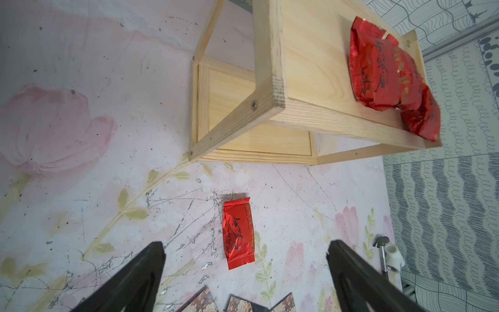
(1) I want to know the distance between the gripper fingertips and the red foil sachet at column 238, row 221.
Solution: 8.5 inches
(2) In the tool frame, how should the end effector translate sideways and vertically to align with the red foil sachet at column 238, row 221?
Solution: left by 0.5 inches, then down by 5.9 inches
